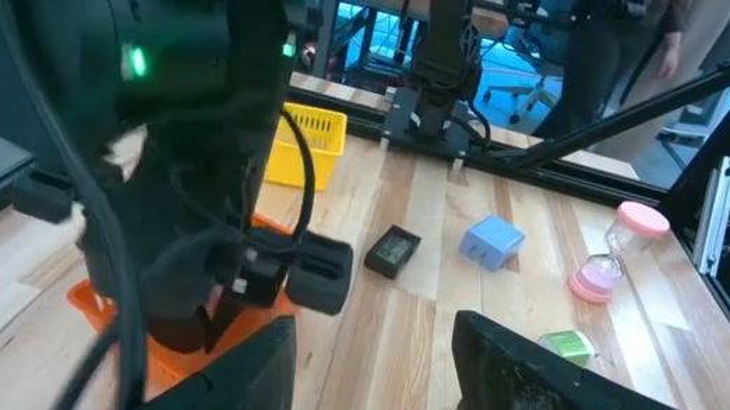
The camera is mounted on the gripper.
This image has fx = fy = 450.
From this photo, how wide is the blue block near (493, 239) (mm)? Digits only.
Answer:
49
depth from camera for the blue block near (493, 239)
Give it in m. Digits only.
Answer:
0.469
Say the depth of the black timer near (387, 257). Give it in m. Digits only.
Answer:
0.433
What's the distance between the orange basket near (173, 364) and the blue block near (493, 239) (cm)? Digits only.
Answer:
34.1
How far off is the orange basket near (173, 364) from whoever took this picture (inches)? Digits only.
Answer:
10.1
